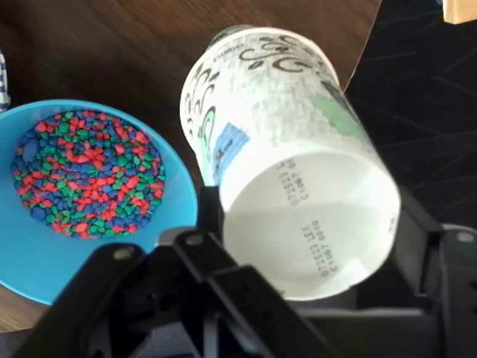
The cup seen at (279, 141) and the blue bowl seen at (31, 259) are twenty-nine centimetres apart.
By my estimate, the blue bowl seen at (31, 259) is thirty-seven centimetres from the camera.
The cup seen at (279, 141) is approximately six centimetres in width.
The camera depth at the cup seen at (279, 141) is fifteen centimetres.
